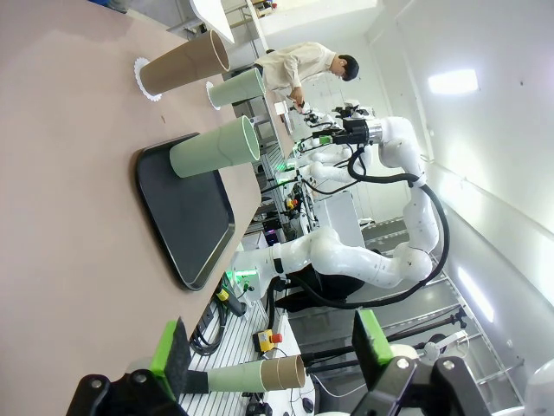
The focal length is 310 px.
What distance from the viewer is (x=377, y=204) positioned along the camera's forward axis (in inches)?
225.04

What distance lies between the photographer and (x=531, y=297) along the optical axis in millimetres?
2195

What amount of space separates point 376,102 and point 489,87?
9.900ft

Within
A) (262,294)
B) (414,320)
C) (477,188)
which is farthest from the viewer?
(414,320)

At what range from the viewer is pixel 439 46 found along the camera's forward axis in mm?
2789

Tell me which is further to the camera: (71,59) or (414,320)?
(414,320)

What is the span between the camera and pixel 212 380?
28.28 inches

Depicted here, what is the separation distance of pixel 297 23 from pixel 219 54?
11.840 feet

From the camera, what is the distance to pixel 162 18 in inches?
106.58

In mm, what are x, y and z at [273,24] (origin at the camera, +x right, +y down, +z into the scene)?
(-17, -2368, 3530)

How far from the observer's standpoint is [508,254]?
2523 millimetres

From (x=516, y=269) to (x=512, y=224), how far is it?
0.489 meters

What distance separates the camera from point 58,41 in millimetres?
311

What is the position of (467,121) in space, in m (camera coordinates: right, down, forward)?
(2.045, -0.947, 2.828)

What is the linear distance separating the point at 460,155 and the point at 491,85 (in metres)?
1.128

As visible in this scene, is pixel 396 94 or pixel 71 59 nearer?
pixel 71 59

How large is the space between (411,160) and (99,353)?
99.8cm

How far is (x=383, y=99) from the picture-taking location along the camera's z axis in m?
5.070

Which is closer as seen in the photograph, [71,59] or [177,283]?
[71,59]

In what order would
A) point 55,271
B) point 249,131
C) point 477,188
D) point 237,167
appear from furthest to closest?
point 477,188, point 237,167, point 249,131, point 55,271

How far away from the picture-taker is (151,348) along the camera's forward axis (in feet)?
1.261

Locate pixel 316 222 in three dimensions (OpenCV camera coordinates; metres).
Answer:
(0.376, 0.106, 2.857)

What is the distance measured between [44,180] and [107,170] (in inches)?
4.67
